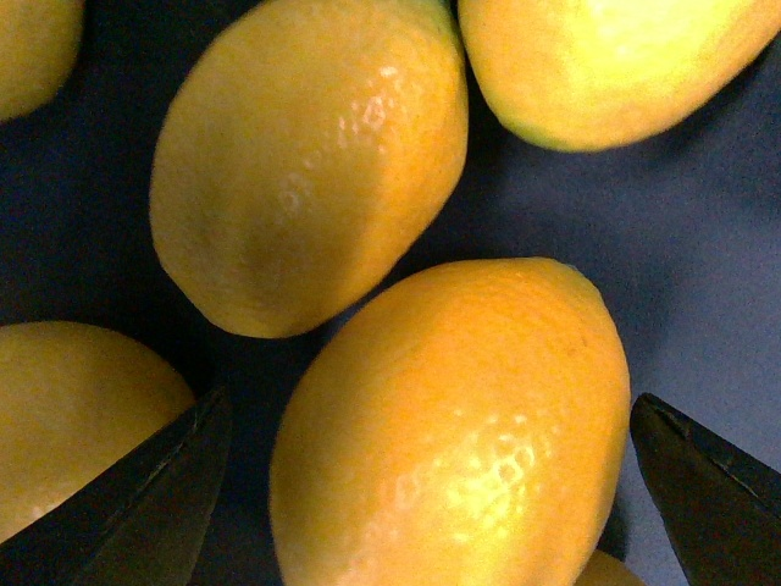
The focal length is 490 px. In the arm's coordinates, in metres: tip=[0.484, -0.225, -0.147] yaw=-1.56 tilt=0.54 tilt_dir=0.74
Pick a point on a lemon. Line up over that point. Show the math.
Lemon: pixel (452, 427)
Going straight down, the gripper lands at: (429, 407)
Error right in the image ≈ 0.011 m
Error up in the image ≈ 0.007 m, after correcting for the viewing angle (in raw pixels, the point is below the landing spot)
Image right, in the arm's axes = (cos(yaw), sin(yaw)) = (cos(-1.56), sin(-1.56)) = (0.011, -1.000)
Image up, in the arm's axes = (-sin(yaw), cos(yaw)) = (1.000, 0.011)
Move = error right × image right + error up × image up = 0.011 × (0.011, -1.000) + 0.007 × (1.000, 0.011) = (0.007, -0.011) m
Target = tip + move = (0.484, -0.225) + (0.007, -0.011) = (0.491, -0.236) m
Length of the move = √(0.007² + (-0.011)²) = 0.013 m
Lined up already (within 0.02 m)? 0.013 < 0.02, so yes
